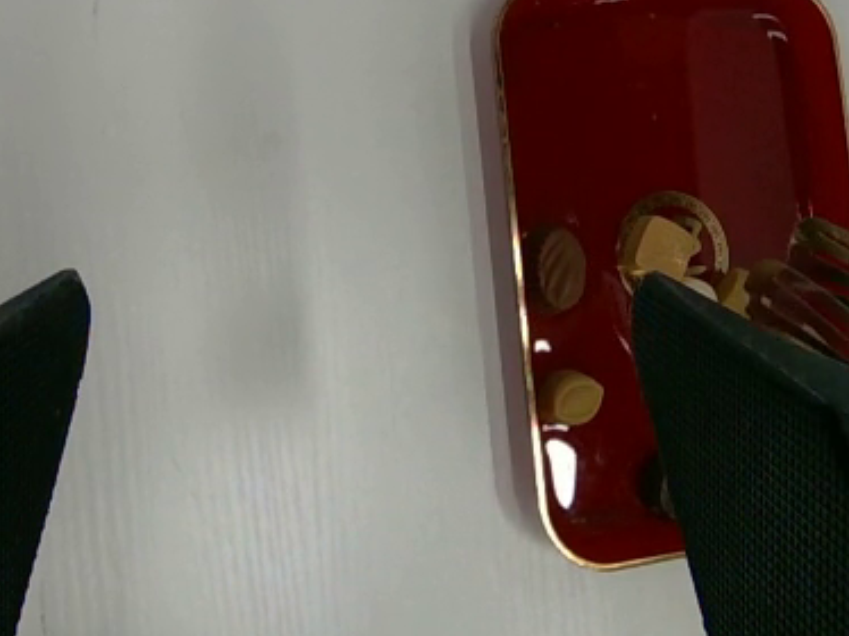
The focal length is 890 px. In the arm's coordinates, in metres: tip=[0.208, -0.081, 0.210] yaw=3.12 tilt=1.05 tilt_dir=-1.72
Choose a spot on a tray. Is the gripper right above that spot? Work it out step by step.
Tray: at (682, 101)
Spot straight below the gripper: (244, 318)
Gap right in the image ≈ 0.191 m
Gap up in the image ≈ 0.096 m
Image right, in the arm's axes = (cos(yaw), sin(yaw)) = (cos(3.12), sin(3.12)) = (-1.000, 0.022)
Image up, in the arm's axes = (-sin(yaw), cos(yaw)) = (-0.022, -1.000)
Move = gap right * image right + gap up * image up = 0.191 * (-1.000, 0.022) + 0.096 * (-0.022, -1.000) = (-0.193, -0.092) m
New position = tip + move = (0.208, -0.081) + (-0.193, -0.092) = (0.015, -0.173) m
Distance to move = sqrt((-0.193)^2 + (-0.092)^2) = 0.214 m
Lined up (within 0.02 m)? 0.214 >= 0.02, so no
